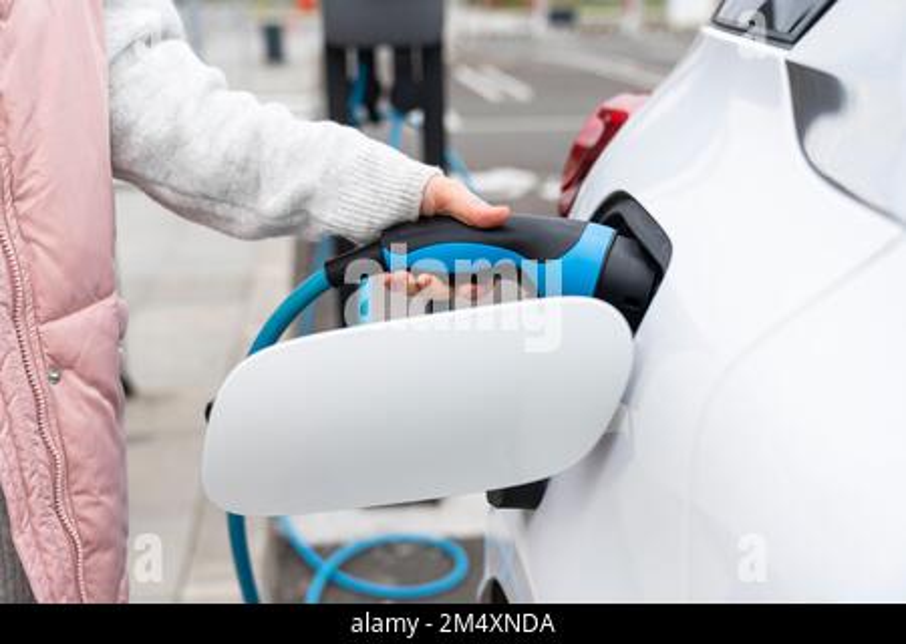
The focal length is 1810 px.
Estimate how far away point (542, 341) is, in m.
1.010
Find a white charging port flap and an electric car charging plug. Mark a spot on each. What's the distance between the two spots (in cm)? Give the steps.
White charging port flap: pixel (417, 407), depth ≈ 100.3 cm
Electric car charging plug: pixel (518, 248), depth ≈ 109.4 cm
Gap across the image ≈ 10.9 cm
Depth gap = 109.4 - 100.3 = 9.1 cm
Straight-line distance = sqrt(gap across the image^2 + depth gap^2) = sqrt(10.9^2 + 9.1^2) = 14.2 cm
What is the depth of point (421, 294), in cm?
111.7
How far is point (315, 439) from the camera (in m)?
1.005
